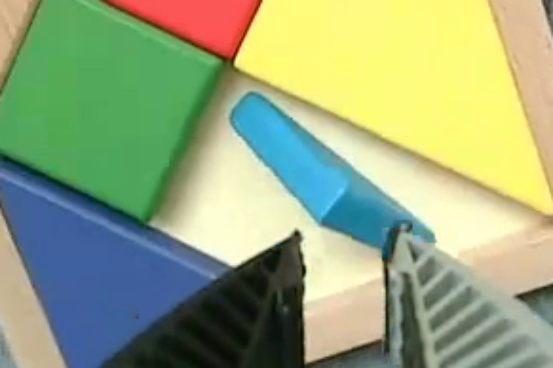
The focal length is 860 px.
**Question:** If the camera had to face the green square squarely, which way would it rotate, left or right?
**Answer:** left

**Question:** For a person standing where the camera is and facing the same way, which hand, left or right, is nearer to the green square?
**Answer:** left

